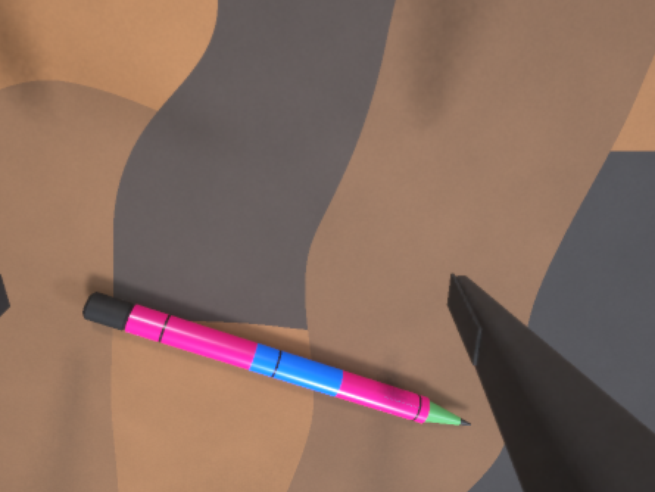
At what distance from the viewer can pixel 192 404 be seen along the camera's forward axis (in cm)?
16.5

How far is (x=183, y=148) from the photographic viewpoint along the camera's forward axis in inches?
5.09

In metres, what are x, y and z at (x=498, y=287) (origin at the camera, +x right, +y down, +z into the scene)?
(0.049, 0.012, 0.147)

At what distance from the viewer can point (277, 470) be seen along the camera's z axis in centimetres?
17.8

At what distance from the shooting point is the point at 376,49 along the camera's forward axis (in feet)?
0.392

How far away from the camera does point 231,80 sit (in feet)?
0.401

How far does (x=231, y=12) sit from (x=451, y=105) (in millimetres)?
56

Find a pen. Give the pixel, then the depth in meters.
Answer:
(262, 360), 0.148 meters

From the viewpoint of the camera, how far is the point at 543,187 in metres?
0.134

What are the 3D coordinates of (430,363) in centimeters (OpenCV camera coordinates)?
(3.2, 3.6, 15.8)

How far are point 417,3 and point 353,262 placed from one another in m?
0.067

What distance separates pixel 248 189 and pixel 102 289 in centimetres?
5.3

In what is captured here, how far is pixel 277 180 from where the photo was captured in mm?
133

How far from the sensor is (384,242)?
0.141m

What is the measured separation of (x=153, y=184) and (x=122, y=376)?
0.065 m
